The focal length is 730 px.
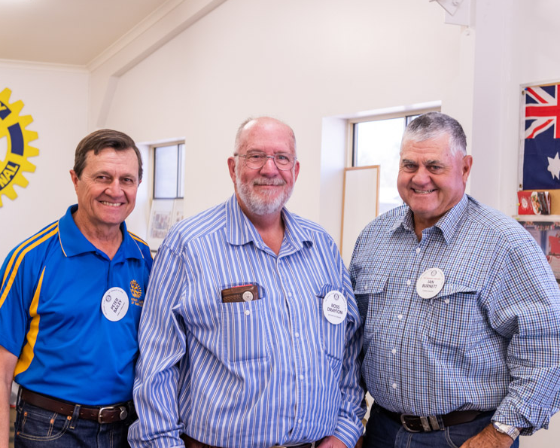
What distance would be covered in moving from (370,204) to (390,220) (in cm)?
162

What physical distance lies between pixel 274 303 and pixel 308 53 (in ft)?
8.15

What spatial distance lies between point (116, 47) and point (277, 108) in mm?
2978

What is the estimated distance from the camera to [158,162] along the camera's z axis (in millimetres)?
6576

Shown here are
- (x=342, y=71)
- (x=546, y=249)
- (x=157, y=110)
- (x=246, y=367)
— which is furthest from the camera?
(x=157, y=110)

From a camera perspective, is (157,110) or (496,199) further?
(157,110)

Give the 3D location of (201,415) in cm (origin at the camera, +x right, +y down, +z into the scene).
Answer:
(-19, 47, 182)

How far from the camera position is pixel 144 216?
6742 millimetres

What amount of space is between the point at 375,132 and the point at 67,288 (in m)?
2.32

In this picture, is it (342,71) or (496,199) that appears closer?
(496,199)

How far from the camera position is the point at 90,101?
24.9 ft

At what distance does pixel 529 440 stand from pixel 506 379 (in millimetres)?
1220

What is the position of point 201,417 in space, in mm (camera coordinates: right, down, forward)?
(-194, 477, 1817)

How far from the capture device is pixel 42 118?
24.5 feet

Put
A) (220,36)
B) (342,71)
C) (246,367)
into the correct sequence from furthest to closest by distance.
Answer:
(220,36)
(342,71)
(246,367)

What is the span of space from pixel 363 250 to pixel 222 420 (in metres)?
0.69

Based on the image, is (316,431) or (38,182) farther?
(38,182)

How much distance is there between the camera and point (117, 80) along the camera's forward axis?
7029 mm

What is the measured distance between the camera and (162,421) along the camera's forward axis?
1.78m

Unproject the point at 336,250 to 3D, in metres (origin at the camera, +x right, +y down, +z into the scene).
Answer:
(0.16, 0.07, 2.08)

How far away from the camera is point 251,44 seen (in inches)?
181

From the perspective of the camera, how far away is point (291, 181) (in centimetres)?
195

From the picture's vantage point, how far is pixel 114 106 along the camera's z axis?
23.4 ft
